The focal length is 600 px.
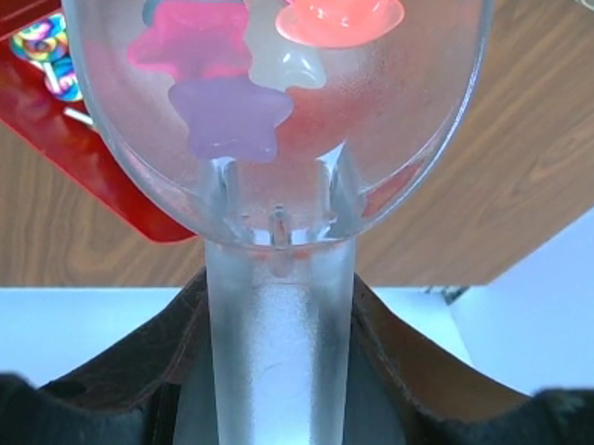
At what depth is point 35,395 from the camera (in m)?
0.04

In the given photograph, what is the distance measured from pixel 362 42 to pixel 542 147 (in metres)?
0.49

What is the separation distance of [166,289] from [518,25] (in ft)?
1.21

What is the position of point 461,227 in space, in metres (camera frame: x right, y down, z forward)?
(0.168, 0.004, 0.619)

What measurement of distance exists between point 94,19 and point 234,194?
0.03 meters

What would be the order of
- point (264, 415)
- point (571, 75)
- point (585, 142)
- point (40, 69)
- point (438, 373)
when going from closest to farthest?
point (438, 373) < point (264, 415) < point (40, 69) < point (571, 75) < point (585, 142)

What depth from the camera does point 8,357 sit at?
19.62 inches

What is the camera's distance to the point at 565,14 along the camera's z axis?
38.9cm

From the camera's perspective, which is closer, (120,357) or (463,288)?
(120,357)

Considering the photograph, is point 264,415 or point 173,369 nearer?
point 173,369

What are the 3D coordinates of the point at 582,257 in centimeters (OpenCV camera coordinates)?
(32.3, 3.9, 68.5)

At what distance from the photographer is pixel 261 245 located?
0.09 metres

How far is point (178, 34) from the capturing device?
0.08 meters

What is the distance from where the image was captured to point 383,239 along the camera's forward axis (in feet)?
1.93

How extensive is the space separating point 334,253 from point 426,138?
0.02m

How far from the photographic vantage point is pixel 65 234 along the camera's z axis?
1.420ft

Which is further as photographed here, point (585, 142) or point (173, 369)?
point (585, 142)

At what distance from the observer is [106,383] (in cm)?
7.4

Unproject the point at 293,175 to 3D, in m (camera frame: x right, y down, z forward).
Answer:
(-0.001, -0.007, 0.089)

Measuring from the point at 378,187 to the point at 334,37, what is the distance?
0.079ft

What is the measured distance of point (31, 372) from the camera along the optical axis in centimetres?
50.2

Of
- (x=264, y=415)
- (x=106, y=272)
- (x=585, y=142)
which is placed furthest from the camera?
(x=585, y=142)
